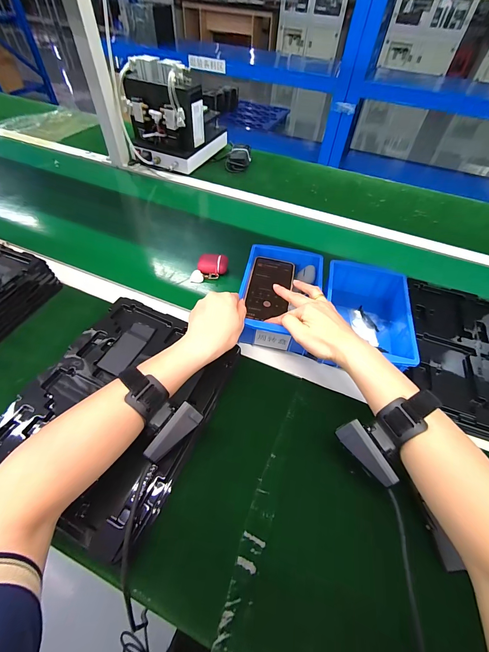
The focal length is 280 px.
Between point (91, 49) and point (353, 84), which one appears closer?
point (91, 49)

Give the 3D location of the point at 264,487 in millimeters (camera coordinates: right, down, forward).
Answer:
(24, 190, 330)

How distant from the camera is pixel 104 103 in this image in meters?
0.700

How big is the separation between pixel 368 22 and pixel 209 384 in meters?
2.185

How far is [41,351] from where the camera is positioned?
428mm

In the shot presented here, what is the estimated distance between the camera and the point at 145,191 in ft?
2.766

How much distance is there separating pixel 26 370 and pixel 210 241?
28.22 inches

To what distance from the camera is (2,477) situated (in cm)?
23.0

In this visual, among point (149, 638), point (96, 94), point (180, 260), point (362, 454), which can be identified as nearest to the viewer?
point (362, 454)

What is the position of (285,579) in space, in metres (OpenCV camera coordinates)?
(0.041, 0.256, 0.284)

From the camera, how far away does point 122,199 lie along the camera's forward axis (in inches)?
34.64

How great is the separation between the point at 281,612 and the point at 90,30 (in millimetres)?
1048

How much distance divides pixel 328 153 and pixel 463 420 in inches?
83.55

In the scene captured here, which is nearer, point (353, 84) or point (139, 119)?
point (139, 119)

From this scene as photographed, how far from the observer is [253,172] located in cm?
85.3

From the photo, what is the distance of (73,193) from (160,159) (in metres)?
0.270

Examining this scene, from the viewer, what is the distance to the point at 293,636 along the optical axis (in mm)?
260

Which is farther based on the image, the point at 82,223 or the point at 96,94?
the point at 82,223

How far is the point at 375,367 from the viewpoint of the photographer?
30.7 cm

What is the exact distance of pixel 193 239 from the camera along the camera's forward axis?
3.236 feet

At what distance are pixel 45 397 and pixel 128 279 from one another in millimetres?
725

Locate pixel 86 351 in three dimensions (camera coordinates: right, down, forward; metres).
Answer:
(-0.220, 0.035, 0.391)

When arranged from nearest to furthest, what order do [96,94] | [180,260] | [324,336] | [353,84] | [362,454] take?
[362,454] < [324,336] < [96,94] < [180,260] < [353,84]
